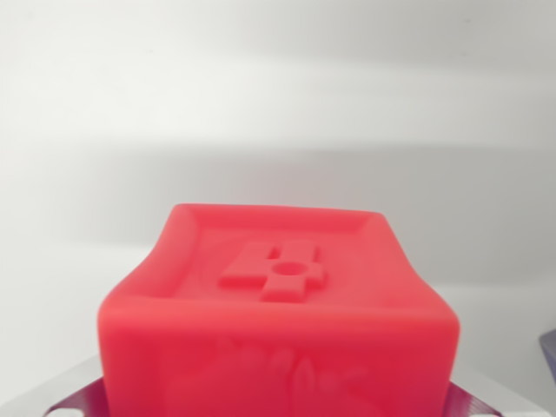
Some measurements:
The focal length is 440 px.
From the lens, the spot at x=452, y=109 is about 7 in away.
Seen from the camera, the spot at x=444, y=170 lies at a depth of 7 in.
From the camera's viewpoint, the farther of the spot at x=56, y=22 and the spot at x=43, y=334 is the spot at x=43, y=334.
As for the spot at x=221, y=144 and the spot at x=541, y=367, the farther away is the spot at x=541, y=367.
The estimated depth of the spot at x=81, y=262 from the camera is 7 in.
